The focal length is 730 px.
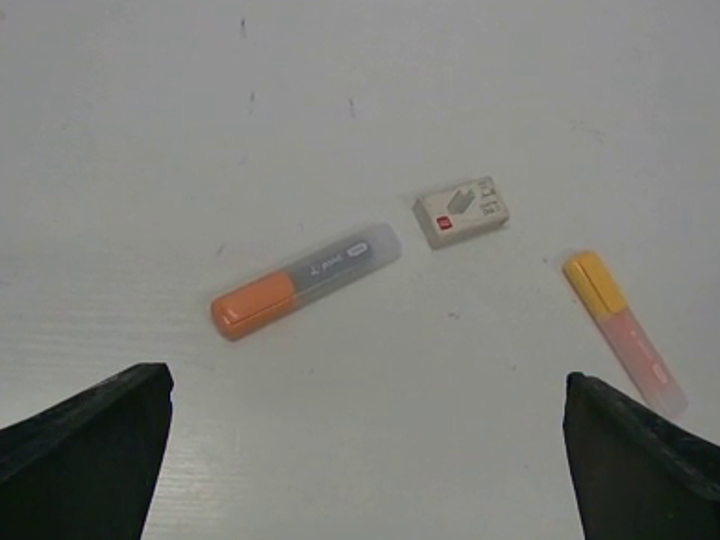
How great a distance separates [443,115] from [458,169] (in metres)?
0.041

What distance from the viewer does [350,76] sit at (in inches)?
19.10

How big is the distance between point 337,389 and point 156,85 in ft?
0.702

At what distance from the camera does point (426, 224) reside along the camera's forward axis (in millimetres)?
448

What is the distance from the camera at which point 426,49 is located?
50.9cm

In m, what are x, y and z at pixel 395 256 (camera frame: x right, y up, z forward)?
(0.022, 0.008, 0.441)

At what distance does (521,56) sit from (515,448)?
0.929ft

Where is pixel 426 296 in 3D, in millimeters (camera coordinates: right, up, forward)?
(40, -16, 438)

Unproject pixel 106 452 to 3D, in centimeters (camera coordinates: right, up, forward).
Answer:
(-4.1, -3.0, 11.8)

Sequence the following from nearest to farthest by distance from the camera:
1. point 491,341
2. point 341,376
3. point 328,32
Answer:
1. point 341,376
2. point 491,341
3. point 328,32

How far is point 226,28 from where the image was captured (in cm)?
47.7

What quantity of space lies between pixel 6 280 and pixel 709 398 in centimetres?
42.6

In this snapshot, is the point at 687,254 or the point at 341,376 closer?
the point at 341,376

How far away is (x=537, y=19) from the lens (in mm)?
546

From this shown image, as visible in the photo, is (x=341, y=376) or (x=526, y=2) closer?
(x=341, y=376)

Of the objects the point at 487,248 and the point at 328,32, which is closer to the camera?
the point at 487,248

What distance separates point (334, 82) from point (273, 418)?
8.80 inches

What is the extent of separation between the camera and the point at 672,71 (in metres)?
0.561

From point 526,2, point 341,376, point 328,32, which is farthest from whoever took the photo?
point 526,2

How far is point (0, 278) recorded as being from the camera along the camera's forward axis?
1.265ft

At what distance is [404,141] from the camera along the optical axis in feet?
1.563

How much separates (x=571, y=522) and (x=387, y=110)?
0.922 feet

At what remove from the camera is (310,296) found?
16.30 inches
